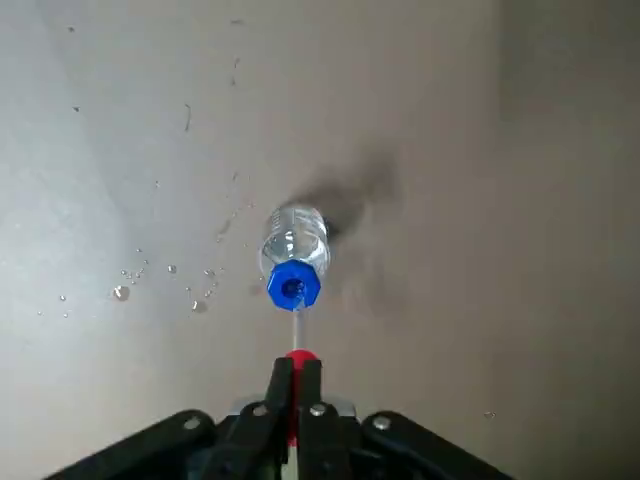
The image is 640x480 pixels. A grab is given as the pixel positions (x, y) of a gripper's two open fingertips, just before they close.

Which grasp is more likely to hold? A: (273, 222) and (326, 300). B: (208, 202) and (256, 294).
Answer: A

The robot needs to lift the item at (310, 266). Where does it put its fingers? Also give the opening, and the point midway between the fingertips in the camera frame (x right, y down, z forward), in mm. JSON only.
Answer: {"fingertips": [[240, 259], [351, 271]], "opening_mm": 82, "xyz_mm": [-18, 17, 286]}

